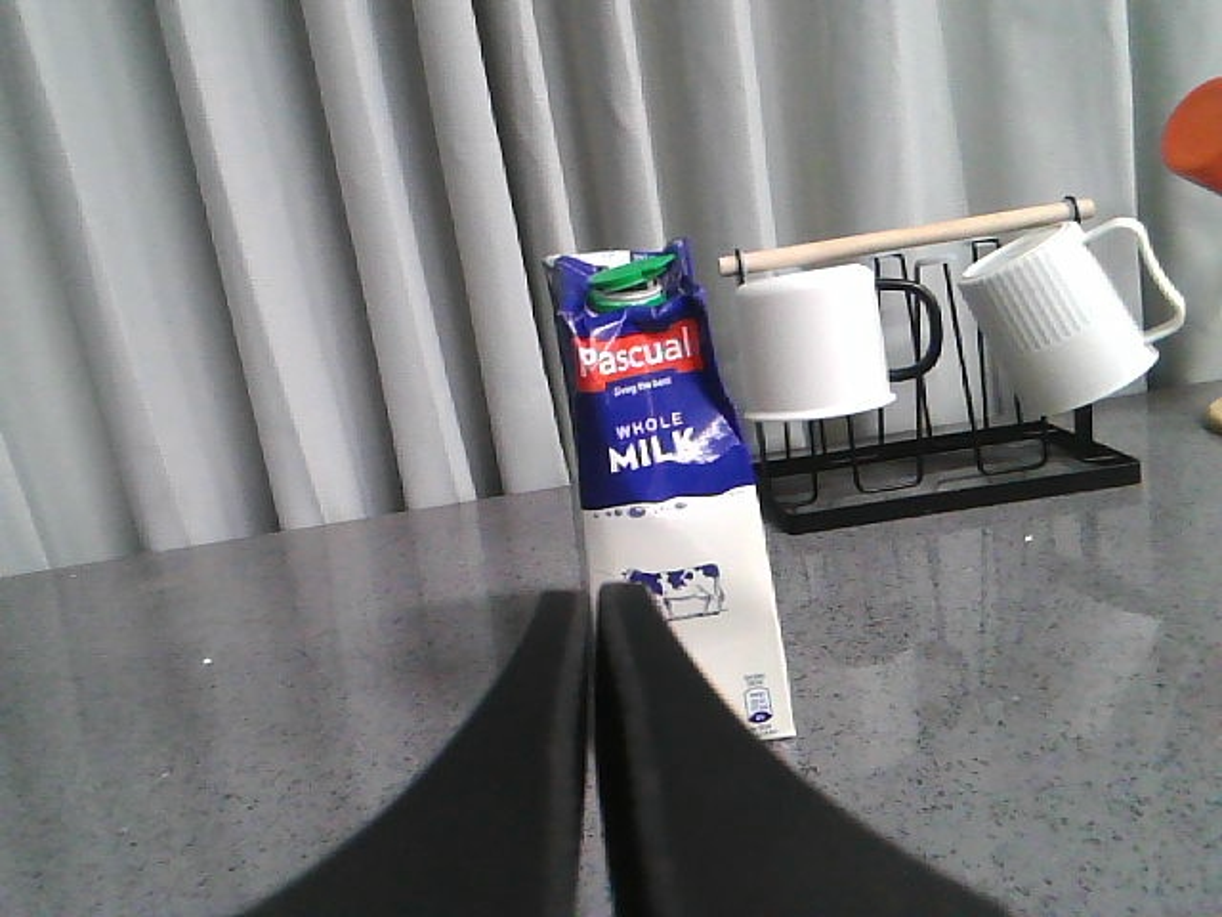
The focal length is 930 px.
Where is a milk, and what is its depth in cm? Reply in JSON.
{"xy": [667, 480], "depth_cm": 34.4}
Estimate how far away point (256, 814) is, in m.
0.376
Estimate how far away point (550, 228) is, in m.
0.739
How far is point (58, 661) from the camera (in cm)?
57.2
